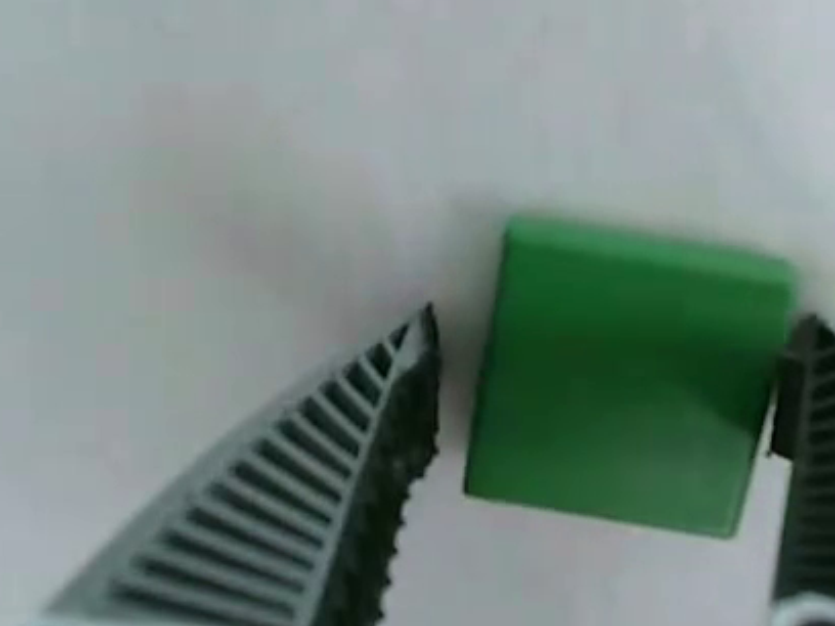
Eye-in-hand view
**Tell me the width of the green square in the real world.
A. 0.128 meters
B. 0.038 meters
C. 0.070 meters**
B

